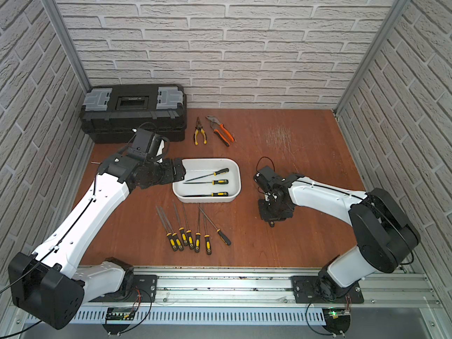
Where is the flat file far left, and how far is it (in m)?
(170, 236), 0.849 m
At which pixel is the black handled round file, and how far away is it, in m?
(226, 240), 0.840 m
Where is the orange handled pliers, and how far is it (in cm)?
(216, 125), 116.0 cm
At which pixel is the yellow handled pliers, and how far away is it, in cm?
(198, 128), 114.4 cm
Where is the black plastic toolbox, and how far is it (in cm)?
(161, 109), 100.1 cm
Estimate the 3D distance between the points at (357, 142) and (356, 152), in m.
0.05
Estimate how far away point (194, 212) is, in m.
0.91
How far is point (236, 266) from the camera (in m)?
0.81
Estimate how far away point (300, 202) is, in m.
0.63
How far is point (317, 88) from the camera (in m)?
1.18
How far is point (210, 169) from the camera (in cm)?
100.9
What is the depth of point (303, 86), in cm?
117.5
